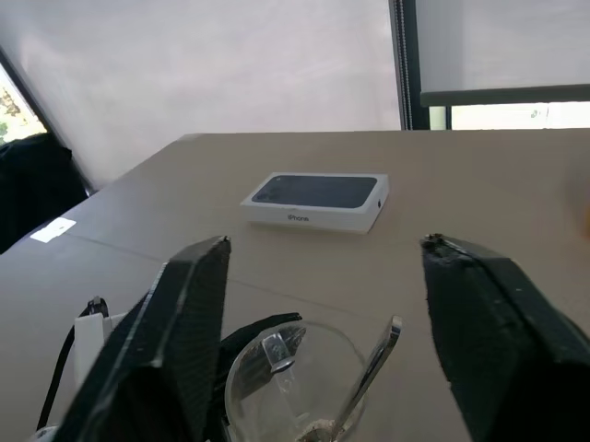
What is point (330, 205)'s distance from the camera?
43.4cm

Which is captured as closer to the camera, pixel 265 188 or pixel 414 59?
pixel 265 188

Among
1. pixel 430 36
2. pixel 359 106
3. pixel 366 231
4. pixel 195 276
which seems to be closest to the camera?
pixel 195 276

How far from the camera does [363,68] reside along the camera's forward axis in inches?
31.05

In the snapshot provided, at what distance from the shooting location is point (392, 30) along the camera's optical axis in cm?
70.5

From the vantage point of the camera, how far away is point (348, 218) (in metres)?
0.42

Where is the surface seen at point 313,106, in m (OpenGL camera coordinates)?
(0.059, 0.284, -0.904)

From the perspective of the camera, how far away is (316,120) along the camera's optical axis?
3.017 ft

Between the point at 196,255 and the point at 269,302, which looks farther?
the point at 269,302

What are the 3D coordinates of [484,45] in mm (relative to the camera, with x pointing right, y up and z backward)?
(335, 302, -620)

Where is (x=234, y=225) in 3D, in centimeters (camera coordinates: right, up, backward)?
(-7.9, -0.7, -51.5)

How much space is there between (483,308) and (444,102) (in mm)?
733

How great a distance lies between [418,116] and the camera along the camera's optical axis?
2.460 feet

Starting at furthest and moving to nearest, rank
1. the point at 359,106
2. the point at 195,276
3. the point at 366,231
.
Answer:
1. the point at 359,106
2. the point at 366,231
3. the point at 195,276

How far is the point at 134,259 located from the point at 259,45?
2.078ft

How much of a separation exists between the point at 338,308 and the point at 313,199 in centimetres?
15.7

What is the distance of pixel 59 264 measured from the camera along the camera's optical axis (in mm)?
569

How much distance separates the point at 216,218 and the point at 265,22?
558 millimetres

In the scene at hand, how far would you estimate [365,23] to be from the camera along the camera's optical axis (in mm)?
737

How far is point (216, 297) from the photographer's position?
87mm

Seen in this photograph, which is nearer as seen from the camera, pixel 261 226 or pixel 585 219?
pixel 585 219

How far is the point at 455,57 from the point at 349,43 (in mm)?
227
